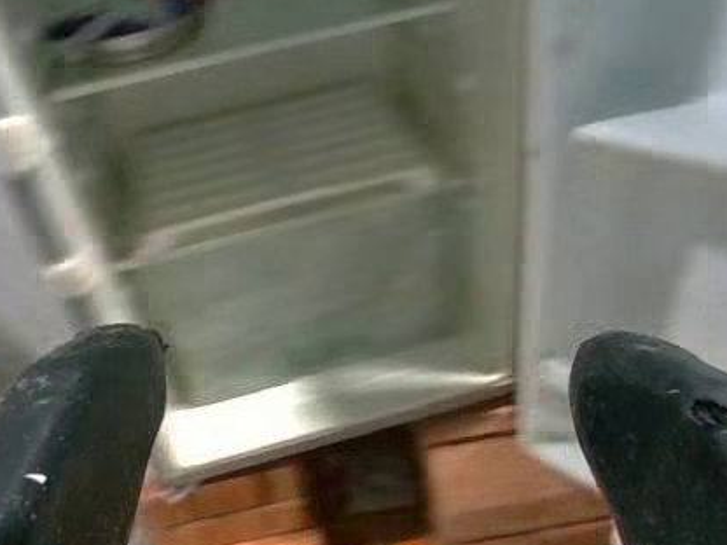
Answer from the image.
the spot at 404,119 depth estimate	81.8 cm
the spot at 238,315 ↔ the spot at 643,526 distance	71.4 cm
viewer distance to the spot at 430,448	80.9 cm
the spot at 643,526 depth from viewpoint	8.3 cm
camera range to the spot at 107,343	8.6 cm
